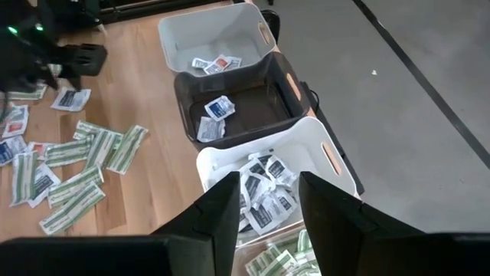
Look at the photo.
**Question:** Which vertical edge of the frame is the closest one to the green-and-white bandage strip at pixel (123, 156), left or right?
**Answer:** Left.

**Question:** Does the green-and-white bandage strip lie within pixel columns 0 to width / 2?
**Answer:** Yes.

